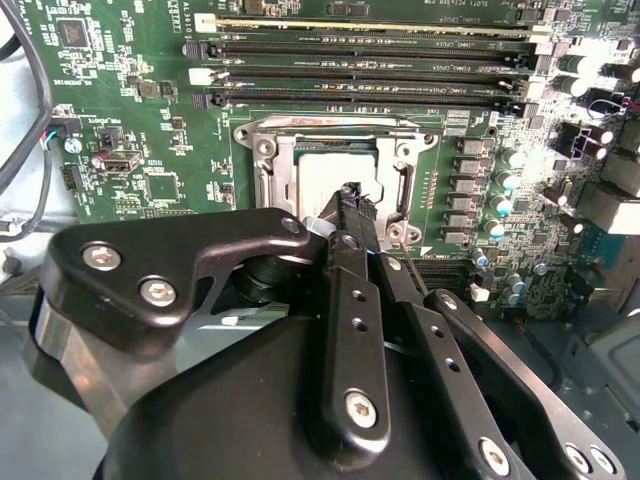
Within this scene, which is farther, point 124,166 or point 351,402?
point 124,166

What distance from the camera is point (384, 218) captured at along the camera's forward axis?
0.706ft

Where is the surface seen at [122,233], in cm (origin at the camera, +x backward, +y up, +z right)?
(-8.1, 0.1, -4.1)

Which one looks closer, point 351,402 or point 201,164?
point 351,402

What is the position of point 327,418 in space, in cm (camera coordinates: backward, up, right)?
(-6.1, -2.8, 0.1)

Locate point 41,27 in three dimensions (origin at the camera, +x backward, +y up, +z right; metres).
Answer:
(-0.176, 0.095, -0.124)

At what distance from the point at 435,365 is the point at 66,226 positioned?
0.24 m

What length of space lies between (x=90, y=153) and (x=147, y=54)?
6.1 centimetres

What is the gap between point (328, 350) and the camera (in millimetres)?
74

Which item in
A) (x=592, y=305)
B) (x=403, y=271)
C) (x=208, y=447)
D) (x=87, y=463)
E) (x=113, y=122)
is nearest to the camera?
(x=208, y=447)

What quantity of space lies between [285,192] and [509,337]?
168mm

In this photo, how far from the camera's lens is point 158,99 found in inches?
7.53

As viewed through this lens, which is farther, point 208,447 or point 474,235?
point 474,235

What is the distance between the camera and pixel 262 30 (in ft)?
0.57

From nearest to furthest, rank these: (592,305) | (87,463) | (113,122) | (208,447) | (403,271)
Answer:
1. (208,447)
2. (403,271)
3. (87,463)
4. (113,122)
5. (592,305)

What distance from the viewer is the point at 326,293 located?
97 mm

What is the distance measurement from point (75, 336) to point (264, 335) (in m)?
0.03

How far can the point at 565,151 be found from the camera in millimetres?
200

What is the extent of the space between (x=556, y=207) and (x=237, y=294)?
19.4cm

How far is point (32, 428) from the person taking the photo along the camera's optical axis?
0.612 ft

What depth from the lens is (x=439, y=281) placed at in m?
0.24

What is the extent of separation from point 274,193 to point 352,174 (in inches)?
1.64

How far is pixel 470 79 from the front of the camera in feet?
0.61
